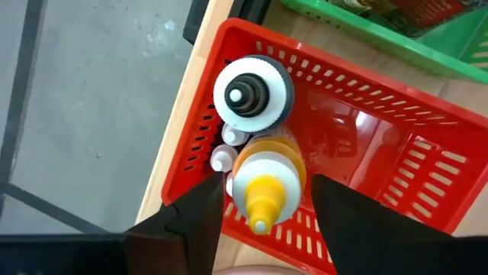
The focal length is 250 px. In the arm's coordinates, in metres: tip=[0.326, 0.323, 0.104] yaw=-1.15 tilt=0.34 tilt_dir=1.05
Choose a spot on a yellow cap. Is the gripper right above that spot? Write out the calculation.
Yellow cap: pixel (267, 183)
Where the gripper would land: (268, 183)
Offset right in the image ≈ 0.001 m
Offset up in the image ≈ 0.005 m
Image right, in the arm's axes = (cos(yaw), sin(yaw)) = (cos(-1.15), sin(-1.15)) = (0.408, -0.913)
Image up, in the arm's axes = (-sin(yaw), cos(yaw)) = (0.913, 0.408)
Move = offset right * image right + offset up * image up = 0.001 * (0.408, -0.913) + 0.005 * (0.913, 0.408) = (0.005, 0.001) m
Goal = tip + move = (0.326, 0.323) + (0.005, 0.001) = (0.331, 0.324) m
Distance to move = sqrt(0.005^2 + 0.001^2) = 0.005 m
Lined up (within 0.02 m)? 0.005 < 0.02, so yes
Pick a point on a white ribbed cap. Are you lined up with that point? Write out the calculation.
White ribbed cap: pixel (278, 92)
Where the gripper would land: (268, 183)
Offset right in the image ≈ 0.005 m
Offset up in the image ≈ 0.038 m
Image right, in the arm's axes = (cos(yaw), sin(yaw)) = (cos(-1.15), sin(-1.15)) = (0.408, -0.913)
Image up, in the arm's axes = (-sin(yaw), cos(yaw)) = (0.913, 0.408)
Move = offset right * image right + offset up * image up = 0.005 * (0.408, -0.913) + 0.038 * (0.913, 0.408) = (0.037, 0.011) m
Goal = tip + move = (0.326, 0.323) + (0.037, 0.011) = (0.363, 0.334) m
Distance to move = sqrt(0.037^2 + 0.011^2) = 0.039 m
Lined up (within 0.02 m)? 0.039 >= 0.02, so no
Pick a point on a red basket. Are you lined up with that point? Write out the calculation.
Red basket: pixel (397, 160)
Where the gripper would land: (268, 183)
Offset right in the image ≈ 0.083 m
Offset up in the image ≈ -0.001 m
Image right, in the arm's axes = (cos(yaw), sin(yaw)) = (cos(-1.15), sin(-1.15)) = (0.408, -0.913)
Image up, in the arm's axes = (-sin(yaw), cos(yaw)) = (0.913, 0.408)
Move = offset right * image right + offset up * image up = 0.083 * (0.408, -0.913) + (-0.001) * (0.913, 0.408) = (0.033, -0.076) m
Goal = tip + move = (0.326, 0.323) + (0.033, -0.076) = (0.359, 0.247) m
Distance to move = sqrt(0.033^2 + (-0.076)^2) = 0.083 m
Lined up (within 0.02 m)? 0.083 >= 0.02, so no
